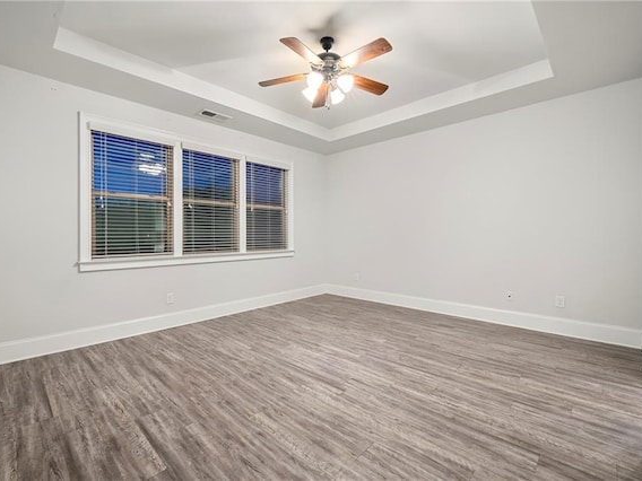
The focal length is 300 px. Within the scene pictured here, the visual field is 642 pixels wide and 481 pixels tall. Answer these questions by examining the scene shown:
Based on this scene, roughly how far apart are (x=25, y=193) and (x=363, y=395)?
355 centimetres

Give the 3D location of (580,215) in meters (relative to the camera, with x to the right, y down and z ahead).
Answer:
(2.87, -0.28, 3.43)

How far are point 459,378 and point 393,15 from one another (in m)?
2.97

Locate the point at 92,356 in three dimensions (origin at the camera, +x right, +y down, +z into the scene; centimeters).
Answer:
(-220, 111, 282)

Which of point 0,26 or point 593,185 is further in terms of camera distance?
point 593,185

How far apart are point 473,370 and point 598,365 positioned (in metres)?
1.15

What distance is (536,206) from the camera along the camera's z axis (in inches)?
146

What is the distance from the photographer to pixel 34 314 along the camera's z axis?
2818 mm

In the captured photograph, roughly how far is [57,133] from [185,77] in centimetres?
142

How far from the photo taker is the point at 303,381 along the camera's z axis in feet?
7.79

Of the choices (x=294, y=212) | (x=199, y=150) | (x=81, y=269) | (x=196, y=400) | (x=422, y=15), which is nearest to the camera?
(x=196, y=400)

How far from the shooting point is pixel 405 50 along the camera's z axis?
2.92 meters

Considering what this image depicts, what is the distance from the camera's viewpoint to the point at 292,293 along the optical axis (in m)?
5.30

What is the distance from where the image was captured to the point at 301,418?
1.88 metres

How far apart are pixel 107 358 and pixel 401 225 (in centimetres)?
418

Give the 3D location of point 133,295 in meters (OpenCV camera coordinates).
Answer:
(-2.20, 0.64, 3.46)

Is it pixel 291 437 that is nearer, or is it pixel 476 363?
pixel 291 437

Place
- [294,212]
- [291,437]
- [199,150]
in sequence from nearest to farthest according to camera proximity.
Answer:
[291,437] < [199,150] < [294,212]

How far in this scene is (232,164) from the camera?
4.53m

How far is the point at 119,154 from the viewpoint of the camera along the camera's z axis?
3.39 meters

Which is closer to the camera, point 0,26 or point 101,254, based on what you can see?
point 0,26

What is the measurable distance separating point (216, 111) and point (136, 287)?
7.78 feet

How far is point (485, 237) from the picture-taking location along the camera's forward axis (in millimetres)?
4085
